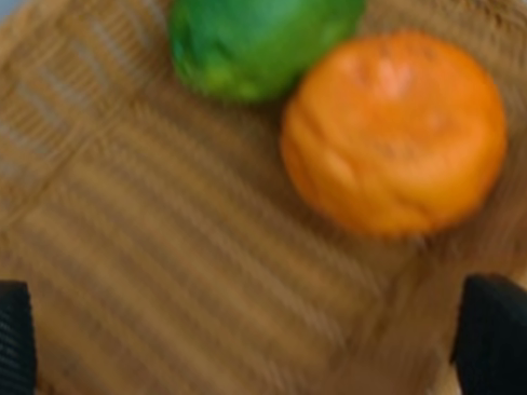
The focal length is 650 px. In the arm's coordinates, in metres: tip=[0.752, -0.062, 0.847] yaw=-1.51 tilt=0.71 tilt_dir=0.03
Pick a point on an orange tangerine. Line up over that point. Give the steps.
Orange tangerine: pixel (394, 132)
Going straight down, the gripper lands at: (223, 323)
Offset right in the picture ~ 0.051 m
Offset up in the picture ~ 0.055 m
Picture right, in the arm's axes = (cos(yaw), sin(yaw)) = (cos(-1.51), sin(-1.51)) = (0.061, -0.998)
Picture up, in the arm's axes = (-sin(yaw), cos(yaw)) = (0.998, 0.061)
Move = offset right * picture right + offset up * picture up = 0.051 * (0.061, -0.998) + 0.055 * (0.998, 0.061) = (0.058, -0.048) m
Goal = tip + move = (0.752, -0.062) + (0.058, -0.048) = (0.810, -0.110) m
Distance to move = sqrt(0.058**2 + (-0.048)**2) = 0.075 m
Already lined up (within 0.02 m)? 0.075 >= 0.02, so no
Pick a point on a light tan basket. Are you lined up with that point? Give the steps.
Light tan basket: pixel (141, 233)
Going straight down, the gripper lands at: (223, 323)
Offset right in the picture ~ -0.031 m
Offset up in the picture ~ 0.033 m
Picture right, in the arm's axes = (cos(yaw), sin(yaw)) = (cos(-1.51), sin(-1.51)) = (0.061, -0.998)
Picture up, in the arm's axes = (-sin(yaw), cos(yaw)) = (0.998, 0.061)
Move = offset right * picture right + offset up * picture up = -0.031 * (0.061, -0.998) + 0.033 * (0.998, 0.061) = (0.031, 0.033) m
Goal = tip + move = (0.752, -0.062) + (0.031, 0.033) = (0.783, -0.029) m
Distance to move = sqrt(0.031**2 + 0.033**2) = 0.045 m
Lined up (within 0.02 m)? 0.045 >= 0.02, so no
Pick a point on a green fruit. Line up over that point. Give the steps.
Green fruit: pixel (267, 1)
Going straight down, the gripper lands at: (223, 323)
Offset right in the picture ~ 0.013 m
Offset up in the picture ~ 0.098 m
Picture right, in the arm's axes = (cos(yaw), sin(yaw)) = (cos(-1.51), sin(-1.51)) = (0.061, -0.998)
Picture up, in the arm's axes = (-sin(yaw), cos(yaw)) = (0.998, 0.061)
Move = offset right * picture right + offset up * picture up = 0.013 * (0.061, -0.998) + 0.098 * (0.998, 0.061) = (0.099, -0.007) m
Goal = tip + move = (0.752, -0.062) + (0.099, -0.007) = (0.851, -0.069) m
Distance to move = sqrt(0.099**2 + (-0.007)**2) = 0.099 m
Already lined up (within 0.02 m)? 0.099 >= 0.02, so no
